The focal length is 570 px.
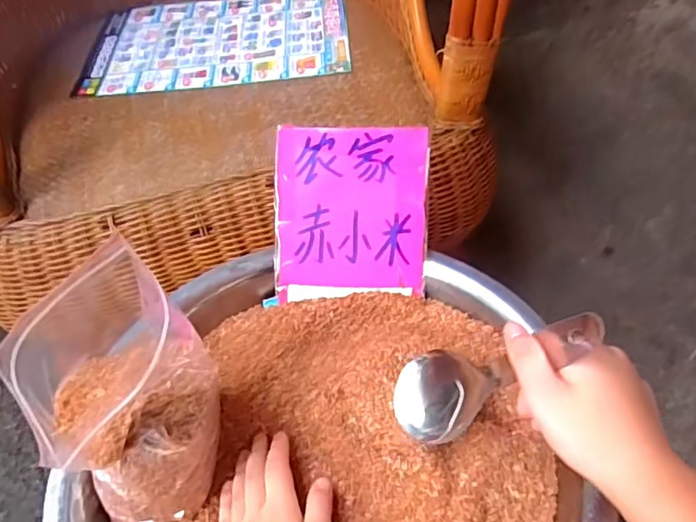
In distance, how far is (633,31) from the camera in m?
1.64

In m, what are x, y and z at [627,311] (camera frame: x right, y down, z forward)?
(0.463, 0.085, 0.946)

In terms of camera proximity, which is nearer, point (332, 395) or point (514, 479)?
point (514, 479)

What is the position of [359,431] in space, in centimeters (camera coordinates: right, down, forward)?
(1.0, 14.5, 48.6)

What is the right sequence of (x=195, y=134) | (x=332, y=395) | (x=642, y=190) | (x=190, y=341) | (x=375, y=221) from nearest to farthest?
(x=190, y=341), (x=332, y=395), (x=375, y=221), (x=195, y=134), (x=642, y=190)

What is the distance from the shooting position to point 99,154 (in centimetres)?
75.1

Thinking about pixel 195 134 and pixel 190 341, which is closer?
pixel 190 341

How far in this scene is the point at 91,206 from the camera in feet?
2.24

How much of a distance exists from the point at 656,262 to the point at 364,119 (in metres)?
0.63

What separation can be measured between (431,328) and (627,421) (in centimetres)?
24.8

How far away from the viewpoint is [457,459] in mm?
454

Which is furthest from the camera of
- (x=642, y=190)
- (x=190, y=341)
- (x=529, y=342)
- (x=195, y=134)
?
(x=642, y=190)

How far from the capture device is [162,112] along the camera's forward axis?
2.654 ft

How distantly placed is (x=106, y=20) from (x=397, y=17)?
20.80 inches

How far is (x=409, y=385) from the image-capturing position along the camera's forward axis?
1.505ft

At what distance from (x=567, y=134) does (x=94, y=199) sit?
1081 mm

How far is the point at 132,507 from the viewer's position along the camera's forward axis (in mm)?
411

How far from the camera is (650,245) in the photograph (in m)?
1.06

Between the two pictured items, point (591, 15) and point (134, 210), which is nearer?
point (134, 210)

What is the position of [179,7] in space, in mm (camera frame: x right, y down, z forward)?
(-301, -453, 1021)

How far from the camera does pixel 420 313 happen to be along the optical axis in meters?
0.55

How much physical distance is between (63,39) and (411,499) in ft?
3.15

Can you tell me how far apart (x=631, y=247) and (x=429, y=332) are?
706 millimetres
